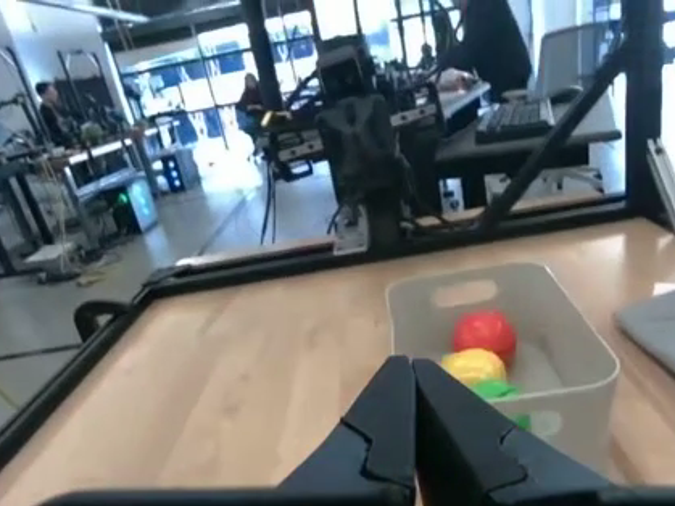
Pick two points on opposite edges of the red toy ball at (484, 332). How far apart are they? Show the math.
Physical size: about 5.1 cm
Endpoints: (457, 325), (516, 342)
Size in pixels = sqrt((516 - 457)^2 + (342 - 325)^2) = 61 px
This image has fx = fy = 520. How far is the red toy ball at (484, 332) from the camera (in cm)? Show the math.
Distance = focal length * physical size / size in pixels = 520 * 5.1 / 61 = 43.5 cm
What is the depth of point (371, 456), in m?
0.066
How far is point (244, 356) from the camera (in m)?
0.567
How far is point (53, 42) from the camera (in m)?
4.376
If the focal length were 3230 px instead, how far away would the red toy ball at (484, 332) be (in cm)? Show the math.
Distance = focal length * physical size / size in pixels = 3230 * 5.1 / 61 = 270.0 cm
